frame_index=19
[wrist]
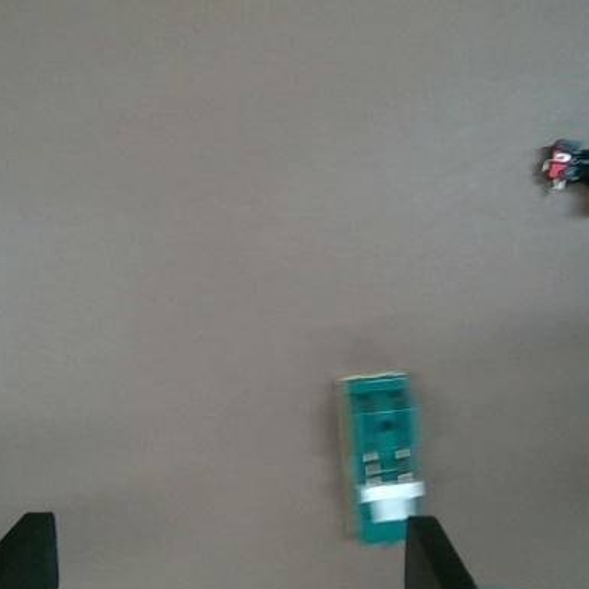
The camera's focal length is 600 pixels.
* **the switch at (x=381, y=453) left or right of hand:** right
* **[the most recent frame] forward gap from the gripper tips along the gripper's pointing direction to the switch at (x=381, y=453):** 24 cm
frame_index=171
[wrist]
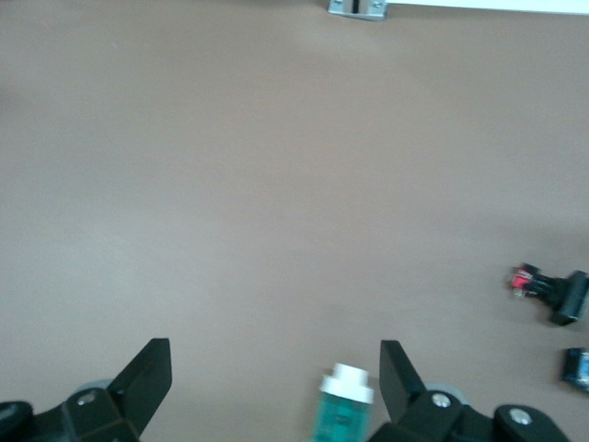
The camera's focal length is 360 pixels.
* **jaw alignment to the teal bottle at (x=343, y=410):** right by 5 cm, down by 11 cm
